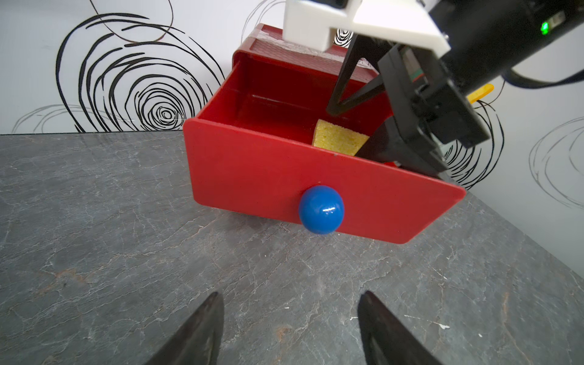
### A robot must reject the incorrect claim about distance to the camera. Which does it reject: the yellow sponge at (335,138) is nearer or the blue knob is nearer?
the yellow sponge is nearer

### Someone ordered these by distance from the lens, farthest first: the yellow sponge, then the blue knob. Is that correct or wrong?
correct

### After a vertical cut through the gripper's center, which piece, right or left, should I keep to get rid of the yellow sponge?
left

